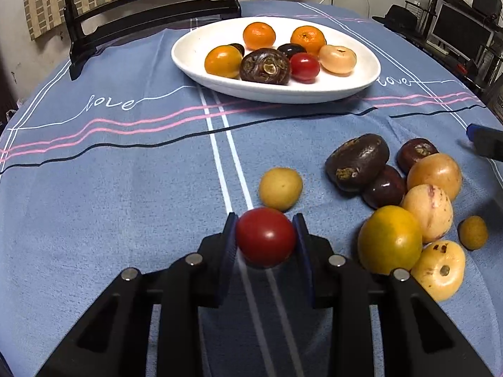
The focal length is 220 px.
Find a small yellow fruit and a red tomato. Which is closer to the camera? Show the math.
Small yellow fruit: pixel (280, 187), depth ≈ 12.1 cm
Red tomato: pixel (265, 235), depth ≈ 9.5 cm
Depths: 9.5 < 12.1
Answer: red tomato
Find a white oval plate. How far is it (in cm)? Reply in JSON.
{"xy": [278, 90], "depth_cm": 15.6}
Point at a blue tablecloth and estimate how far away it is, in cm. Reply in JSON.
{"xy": [122, 187], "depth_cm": 13.0}
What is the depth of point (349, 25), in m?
0.388
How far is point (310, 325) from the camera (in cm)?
8.5
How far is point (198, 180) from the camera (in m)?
0.142
